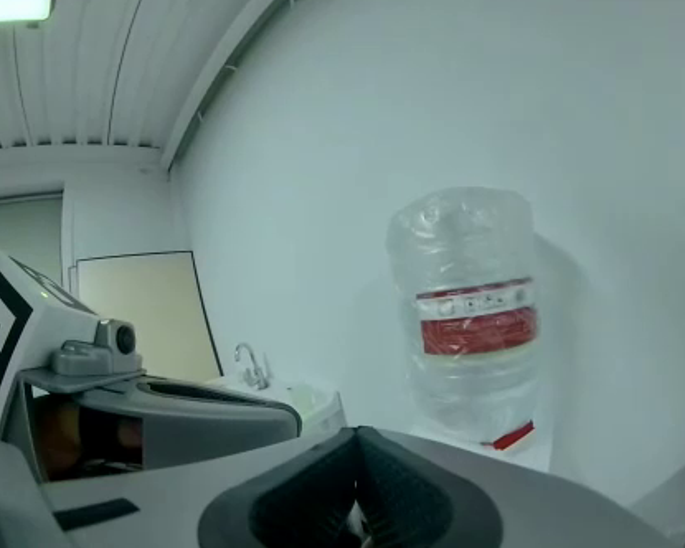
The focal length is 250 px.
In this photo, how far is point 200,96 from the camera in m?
1.50

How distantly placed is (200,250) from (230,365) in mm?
904

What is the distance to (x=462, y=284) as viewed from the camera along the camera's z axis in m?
0.34

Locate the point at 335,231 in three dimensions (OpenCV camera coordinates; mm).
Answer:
(-23, -143, 843)

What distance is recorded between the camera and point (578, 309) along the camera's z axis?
1.268ft

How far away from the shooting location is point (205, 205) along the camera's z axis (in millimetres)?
1678

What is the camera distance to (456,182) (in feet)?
1.85

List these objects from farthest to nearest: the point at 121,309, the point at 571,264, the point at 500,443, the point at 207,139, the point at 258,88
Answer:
the point at 207,139
the point at 121,309
the point at 258,88
the point at 571,264
the point at 500,443

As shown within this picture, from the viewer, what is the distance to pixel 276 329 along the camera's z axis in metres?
1.13

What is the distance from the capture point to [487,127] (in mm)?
502

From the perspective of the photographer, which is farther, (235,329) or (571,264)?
(235,329)

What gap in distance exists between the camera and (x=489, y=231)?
33.2 centimetres

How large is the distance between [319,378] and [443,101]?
40.14 inches

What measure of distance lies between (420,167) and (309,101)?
23.36 inches

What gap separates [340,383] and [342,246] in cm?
49.7

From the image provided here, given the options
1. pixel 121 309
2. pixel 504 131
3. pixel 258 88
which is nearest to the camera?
pixel 504 131

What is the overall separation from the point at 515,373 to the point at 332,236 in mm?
678

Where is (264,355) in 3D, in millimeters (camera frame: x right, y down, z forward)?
(-411, 422, 1234)

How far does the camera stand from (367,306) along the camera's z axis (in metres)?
0.77

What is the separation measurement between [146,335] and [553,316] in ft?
7.05

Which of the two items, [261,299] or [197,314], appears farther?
[197,314]

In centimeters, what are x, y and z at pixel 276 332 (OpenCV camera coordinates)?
(-31.3, 27.2, 113.3)

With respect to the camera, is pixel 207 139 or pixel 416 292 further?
pixel 207 139
